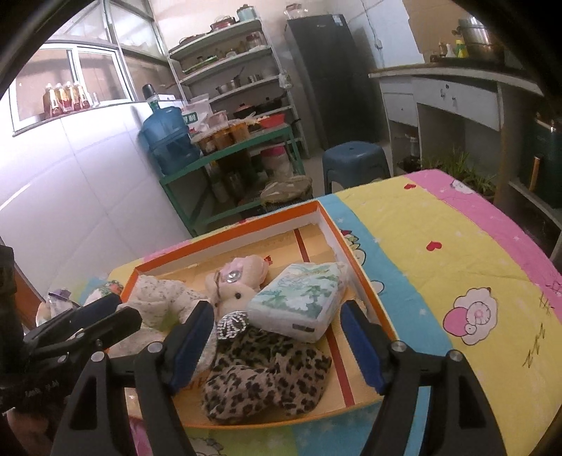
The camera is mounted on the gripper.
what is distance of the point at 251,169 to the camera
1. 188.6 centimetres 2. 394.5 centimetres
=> 1.
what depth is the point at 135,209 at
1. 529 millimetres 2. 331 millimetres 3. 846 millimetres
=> 3.
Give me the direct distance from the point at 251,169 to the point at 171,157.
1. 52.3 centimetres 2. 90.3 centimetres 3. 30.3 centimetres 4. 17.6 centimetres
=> 2.
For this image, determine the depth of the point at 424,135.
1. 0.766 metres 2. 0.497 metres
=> 1.
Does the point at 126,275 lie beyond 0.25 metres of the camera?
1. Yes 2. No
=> 1.
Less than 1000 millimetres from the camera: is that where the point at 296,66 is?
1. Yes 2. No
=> 2.
